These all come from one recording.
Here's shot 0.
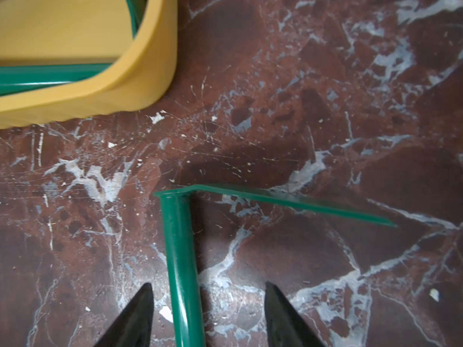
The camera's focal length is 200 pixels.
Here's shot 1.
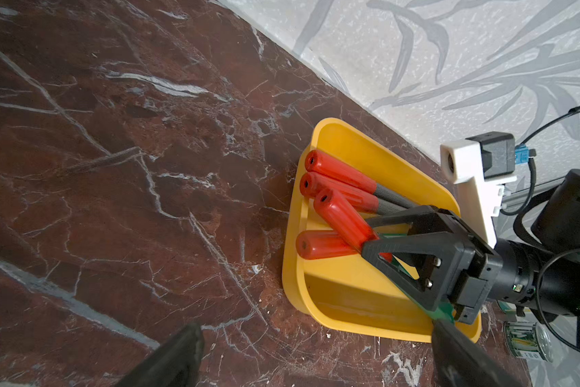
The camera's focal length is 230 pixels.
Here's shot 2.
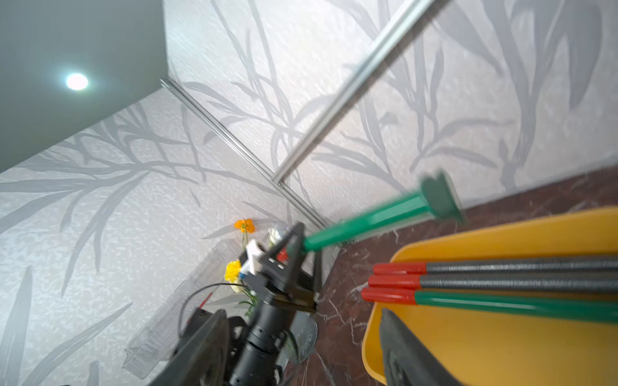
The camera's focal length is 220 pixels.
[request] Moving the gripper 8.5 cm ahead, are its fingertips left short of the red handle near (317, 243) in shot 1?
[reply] Yes
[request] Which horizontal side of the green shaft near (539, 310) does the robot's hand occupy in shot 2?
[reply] Left
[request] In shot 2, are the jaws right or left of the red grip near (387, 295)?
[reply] Left
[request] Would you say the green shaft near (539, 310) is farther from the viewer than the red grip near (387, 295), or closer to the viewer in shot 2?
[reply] Closer
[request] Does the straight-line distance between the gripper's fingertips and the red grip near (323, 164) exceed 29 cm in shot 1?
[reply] No
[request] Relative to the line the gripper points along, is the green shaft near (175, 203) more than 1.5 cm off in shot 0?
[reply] Yes
